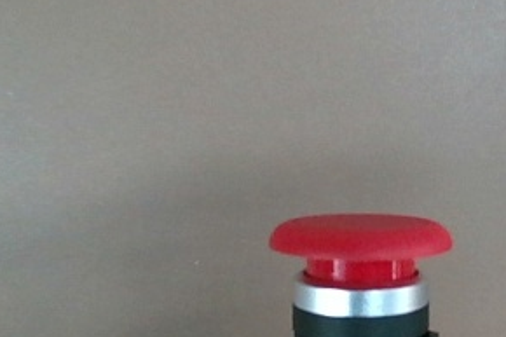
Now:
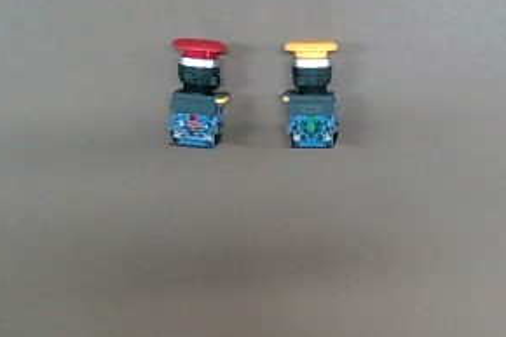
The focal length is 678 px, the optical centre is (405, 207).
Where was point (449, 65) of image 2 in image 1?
out of view
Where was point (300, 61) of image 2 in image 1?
out of view
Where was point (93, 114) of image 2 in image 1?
hidden
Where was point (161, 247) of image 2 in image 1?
out of view
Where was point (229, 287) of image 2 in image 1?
out of view
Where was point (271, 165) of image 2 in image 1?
out of view
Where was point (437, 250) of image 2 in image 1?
out of view
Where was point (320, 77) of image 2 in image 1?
out of view
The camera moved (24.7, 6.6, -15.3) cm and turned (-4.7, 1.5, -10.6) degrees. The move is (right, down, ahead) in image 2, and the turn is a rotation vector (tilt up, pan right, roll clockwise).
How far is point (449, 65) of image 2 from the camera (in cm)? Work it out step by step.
Match in image 1: out of view, so can't triangulate
Estimated depth ~ 51.7 cm
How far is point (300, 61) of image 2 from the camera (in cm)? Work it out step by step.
Match in image 1: out of view, so can't triangulate
Estimated depth ~ 49.0 cm
